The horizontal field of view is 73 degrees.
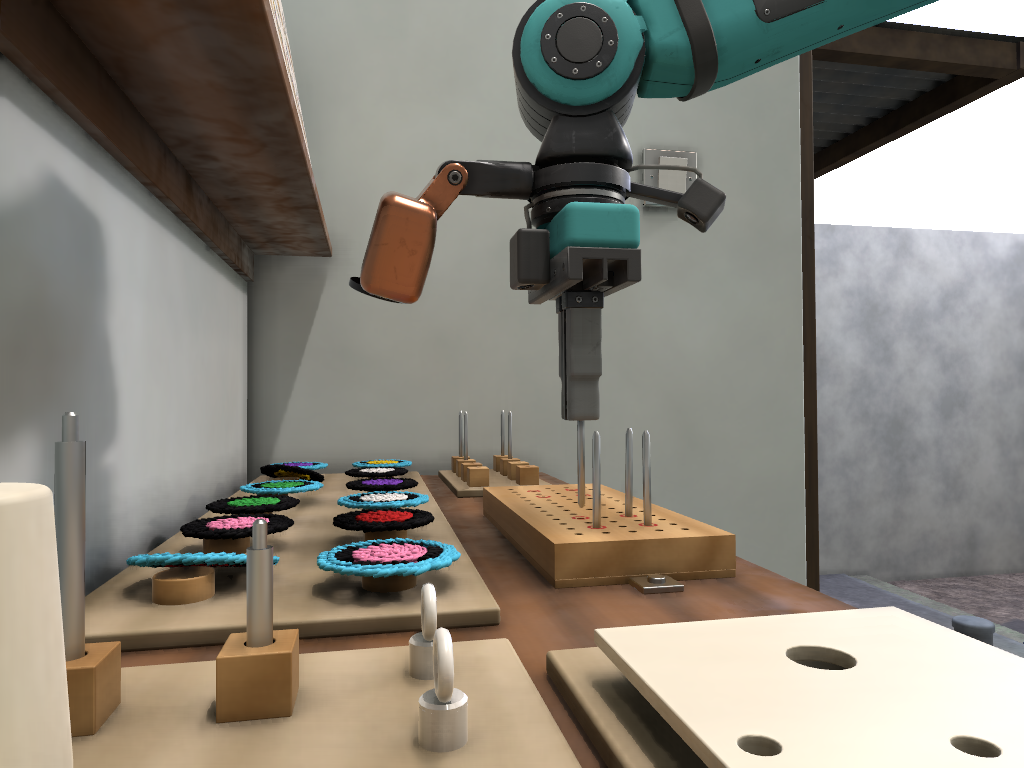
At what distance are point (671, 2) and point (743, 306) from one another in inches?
27.36

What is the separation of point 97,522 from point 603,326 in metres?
0.737

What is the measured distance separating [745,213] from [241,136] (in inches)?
31.56

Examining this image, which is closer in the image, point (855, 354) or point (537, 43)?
point (537, 43)

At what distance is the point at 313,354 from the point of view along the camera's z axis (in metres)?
0.939

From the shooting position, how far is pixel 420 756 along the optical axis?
0.620ft

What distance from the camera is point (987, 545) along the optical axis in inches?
155.26

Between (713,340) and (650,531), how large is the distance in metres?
0.693

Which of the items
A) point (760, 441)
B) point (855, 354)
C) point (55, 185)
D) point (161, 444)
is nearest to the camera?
point (55, 185)

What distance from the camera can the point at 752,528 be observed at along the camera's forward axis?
106.4cm

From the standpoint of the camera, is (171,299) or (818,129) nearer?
(171,299)

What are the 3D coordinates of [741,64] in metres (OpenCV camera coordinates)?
(0.149, -0.208, 0.451)

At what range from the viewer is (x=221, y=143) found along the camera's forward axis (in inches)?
20.24

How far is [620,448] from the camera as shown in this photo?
3.358 ft

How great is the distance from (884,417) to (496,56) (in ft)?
11.711

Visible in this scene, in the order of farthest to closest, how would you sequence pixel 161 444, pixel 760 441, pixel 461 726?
pixel 760 441 → pixel 161 444 → pixel 461 726

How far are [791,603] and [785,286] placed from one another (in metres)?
0.824

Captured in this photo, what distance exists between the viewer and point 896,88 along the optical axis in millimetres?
2332

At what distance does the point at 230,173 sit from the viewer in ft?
1.912

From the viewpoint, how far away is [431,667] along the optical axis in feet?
0.788

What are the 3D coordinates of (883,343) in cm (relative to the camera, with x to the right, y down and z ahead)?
(205.4, -22.4, 383.3)

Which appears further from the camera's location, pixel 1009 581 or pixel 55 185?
pixel 1009 581

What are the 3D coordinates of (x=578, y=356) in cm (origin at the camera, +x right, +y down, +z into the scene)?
(4.3, -1.8, 45.0)
